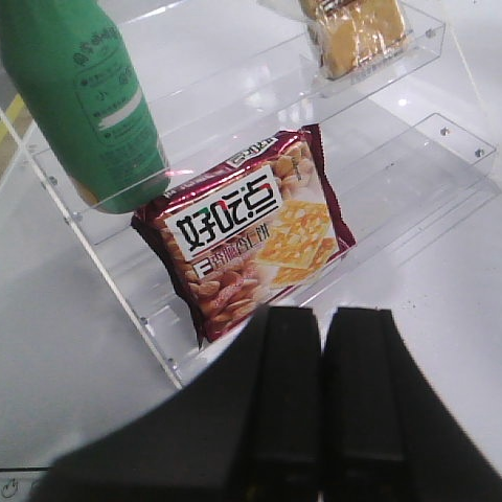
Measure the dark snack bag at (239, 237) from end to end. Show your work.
True span ≈ 13.4 cm
Endpoints: (171, 277), (330, 186)
Span in the image = sqrt((330 - 171)^2 + (277 - 186)^2) = 183 px
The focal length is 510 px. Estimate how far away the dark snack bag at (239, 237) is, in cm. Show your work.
Distance from the camera = focal length * true span / span in the image = 510 * 13.4 / 183 = 37.3 cm
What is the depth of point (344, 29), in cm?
40.9
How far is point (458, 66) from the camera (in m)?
0.635
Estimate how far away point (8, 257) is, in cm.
47.5
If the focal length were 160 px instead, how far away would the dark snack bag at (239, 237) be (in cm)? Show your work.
Distance from the camera = focal length * true span / span in the image = 160 * 13.4 / 183 = 11.7 cm
